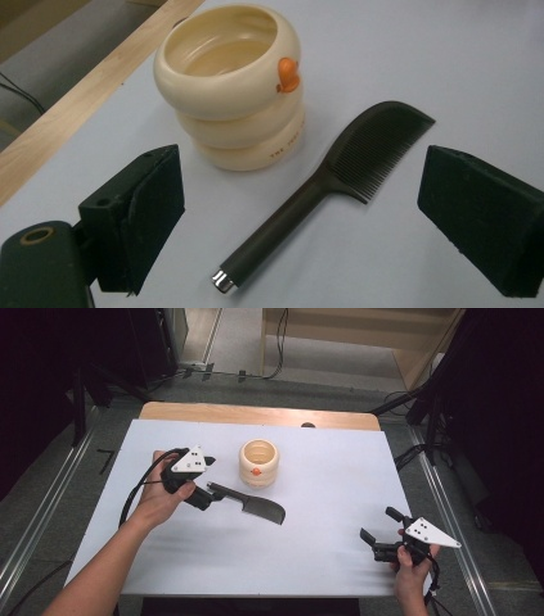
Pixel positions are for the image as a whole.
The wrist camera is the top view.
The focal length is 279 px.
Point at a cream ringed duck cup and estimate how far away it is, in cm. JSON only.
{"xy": [233, 83], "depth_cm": 16.1}
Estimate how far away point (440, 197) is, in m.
0.09
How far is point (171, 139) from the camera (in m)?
0.27
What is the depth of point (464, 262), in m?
0.18
